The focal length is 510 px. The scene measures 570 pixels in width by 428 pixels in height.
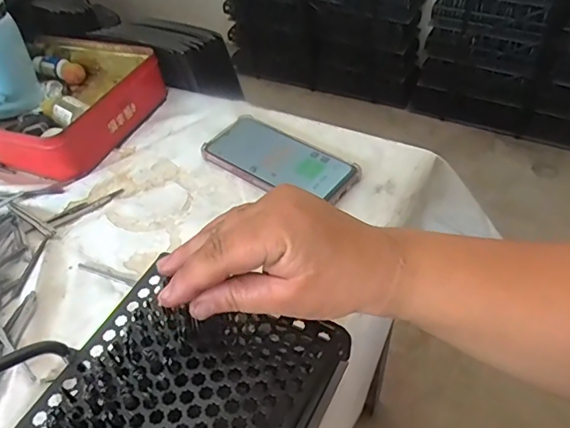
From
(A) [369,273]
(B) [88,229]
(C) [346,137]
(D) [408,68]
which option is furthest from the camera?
(D) [408,68]

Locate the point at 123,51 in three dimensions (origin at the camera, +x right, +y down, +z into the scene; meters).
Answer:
(-0.207, -0.209, 0.649)

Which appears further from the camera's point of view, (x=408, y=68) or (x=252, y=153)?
(x=408, y=68)

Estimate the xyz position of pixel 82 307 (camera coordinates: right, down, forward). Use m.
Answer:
(-0.173, 0.080, 0.433)

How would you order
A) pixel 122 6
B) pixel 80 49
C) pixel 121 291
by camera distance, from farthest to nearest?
pixel 122 6 > pixel 80 49 > pixel 121 291

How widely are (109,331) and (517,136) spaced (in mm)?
1353

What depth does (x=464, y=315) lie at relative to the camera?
0.30m

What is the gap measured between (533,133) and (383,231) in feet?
4.26

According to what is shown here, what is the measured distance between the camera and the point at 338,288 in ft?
0.91

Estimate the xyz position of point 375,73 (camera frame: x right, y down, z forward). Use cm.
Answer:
(26.5, -41.3, 148.5)

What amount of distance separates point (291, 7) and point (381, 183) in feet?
3.55

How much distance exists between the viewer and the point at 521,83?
1323 mm

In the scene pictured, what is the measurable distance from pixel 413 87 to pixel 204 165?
1068 mm

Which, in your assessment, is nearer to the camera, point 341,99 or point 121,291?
point 121,291

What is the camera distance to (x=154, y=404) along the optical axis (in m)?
0.29

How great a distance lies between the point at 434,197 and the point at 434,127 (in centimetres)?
97.2

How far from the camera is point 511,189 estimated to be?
4.298 feet

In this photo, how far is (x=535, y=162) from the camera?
132.3cm

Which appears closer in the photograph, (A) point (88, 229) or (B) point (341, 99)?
(A) point (88, 229)

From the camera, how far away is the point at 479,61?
52.10 inches

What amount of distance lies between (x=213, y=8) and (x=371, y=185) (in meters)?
1.52

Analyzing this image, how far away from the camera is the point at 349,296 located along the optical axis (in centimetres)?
28.0

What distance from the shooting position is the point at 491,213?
1305mm
